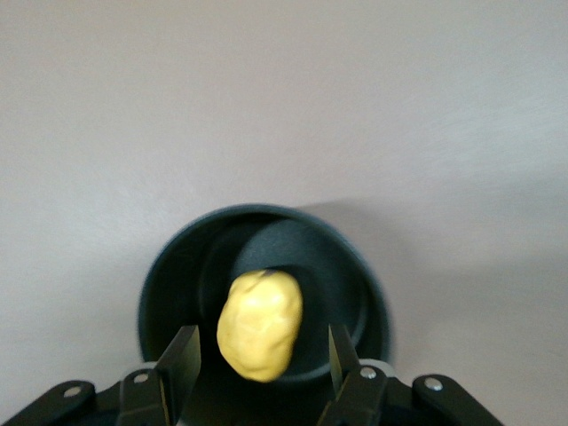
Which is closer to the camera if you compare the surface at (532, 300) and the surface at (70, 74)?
The surface at (532, 300).
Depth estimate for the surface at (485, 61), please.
~10.6 in.
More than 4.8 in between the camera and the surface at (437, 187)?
Yes.
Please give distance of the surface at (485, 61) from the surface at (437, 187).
~4.2 in.
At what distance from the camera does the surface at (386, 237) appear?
~11.3 in.
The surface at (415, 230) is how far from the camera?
~11.2 in.
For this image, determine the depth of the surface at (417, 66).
~11.0 in.
